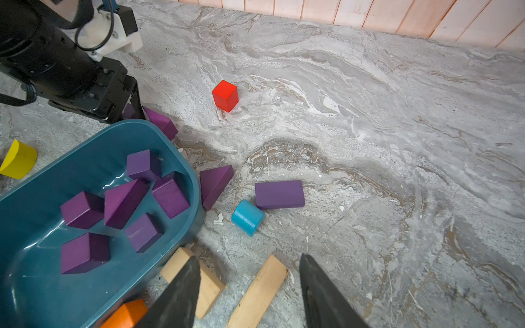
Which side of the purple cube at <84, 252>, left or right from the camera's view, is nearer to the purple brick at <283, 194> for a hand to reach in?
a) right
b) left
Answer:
a)
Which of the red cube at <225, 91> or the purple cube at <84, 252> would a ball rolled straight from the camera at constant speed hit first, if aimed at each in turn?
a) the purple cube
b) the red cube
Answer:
a)
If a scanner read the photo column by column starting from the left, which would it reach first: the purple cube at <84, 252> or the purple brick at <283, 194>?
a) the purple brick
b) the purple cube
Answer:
b)
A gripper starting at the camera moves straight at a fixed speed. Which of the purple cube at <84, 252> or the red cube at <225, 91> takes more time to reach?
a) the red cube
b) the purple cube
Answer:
a)
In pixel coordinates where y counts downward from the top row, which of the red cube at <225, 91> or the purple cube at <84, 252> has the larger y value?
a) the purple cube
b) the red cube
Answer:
a)
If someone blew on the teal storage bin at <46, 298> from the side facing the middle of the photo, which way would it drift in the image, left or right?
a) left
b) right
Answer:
a)
